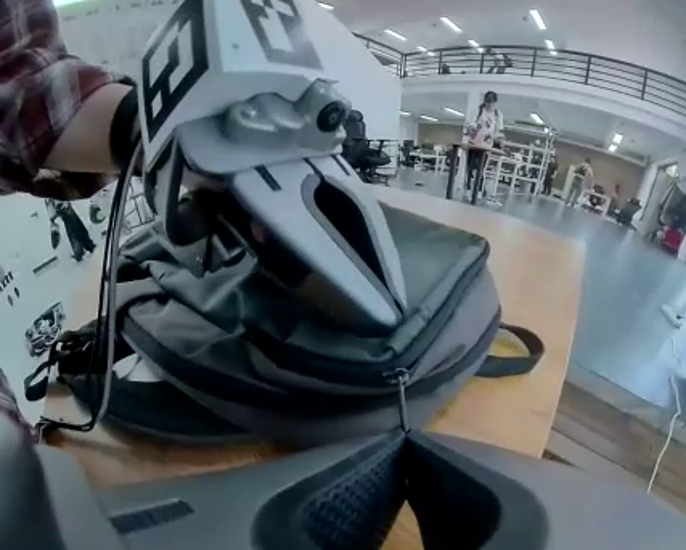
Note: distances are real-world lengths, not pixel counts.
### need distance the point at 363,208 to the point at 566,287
36.0 centimeters

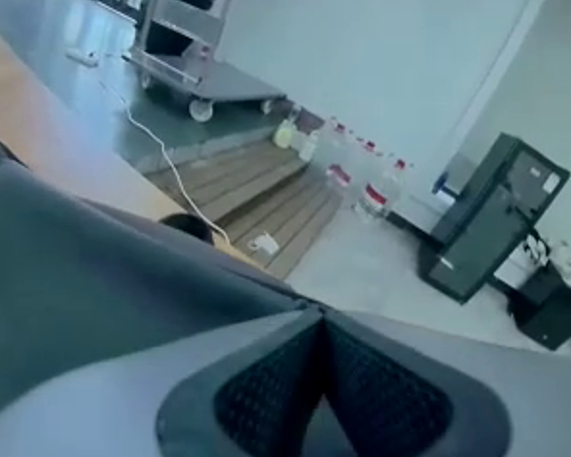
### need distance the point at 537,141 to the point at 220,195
214.8 centimeters

